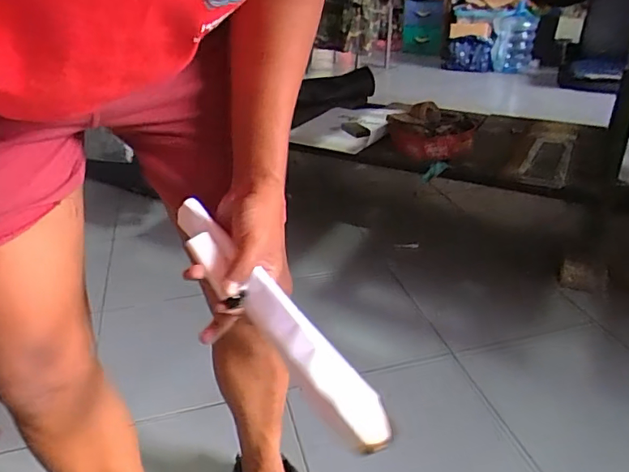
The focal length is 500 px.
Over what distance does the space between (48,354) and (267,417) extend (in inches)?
13.63

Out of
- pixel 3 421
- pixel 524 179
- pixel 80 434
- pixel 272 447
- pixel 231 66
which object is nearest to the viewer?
pixel 231 66

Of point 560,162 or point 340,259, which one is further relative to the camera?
point 340,259

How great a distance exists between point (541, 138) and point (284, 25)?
1.372 meters

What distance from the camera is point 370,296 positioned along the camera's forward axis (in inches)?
65.50

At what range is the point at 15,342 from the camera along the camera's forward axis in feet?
1.473

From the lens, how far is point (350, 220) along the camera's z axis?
6.239 ft

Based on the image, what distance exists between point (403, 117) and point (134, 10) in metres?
1.359

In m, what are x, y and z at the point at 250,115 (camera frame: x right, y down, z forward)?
(-0.062, -0.116, 0.480)

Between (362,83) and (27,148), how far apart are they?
1689 millimetres

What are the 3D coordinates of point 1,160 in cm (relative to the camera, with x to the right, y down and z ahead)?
(-27.0, -6.5, 43.1)

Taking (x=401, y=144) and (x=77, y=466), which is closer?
(x=77, y=466)

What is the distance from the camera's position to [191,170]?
0.518 metres

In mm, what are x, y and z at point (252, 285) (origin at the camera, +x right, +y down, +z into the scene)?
(-55, 44, 446)

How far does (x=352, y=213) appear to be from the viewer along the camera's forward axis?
191.4 centimetres

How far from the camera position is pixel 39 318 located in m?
0.470

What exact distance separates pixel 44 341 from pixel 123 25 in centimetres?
32.7

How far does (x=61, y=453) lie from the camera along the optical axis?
22.46 inches

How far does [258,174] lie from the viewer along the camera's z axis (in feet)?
1.554

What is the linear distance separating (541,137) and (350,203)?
0.704 meters

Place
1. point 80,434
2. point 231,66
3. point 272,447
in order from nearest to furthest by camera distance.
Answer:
point 231,66 < point 80,434 < point 272,447

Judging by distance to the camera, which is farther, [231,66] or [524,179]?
[524,179]

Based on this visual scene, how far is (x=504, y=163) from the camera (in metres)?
1.489
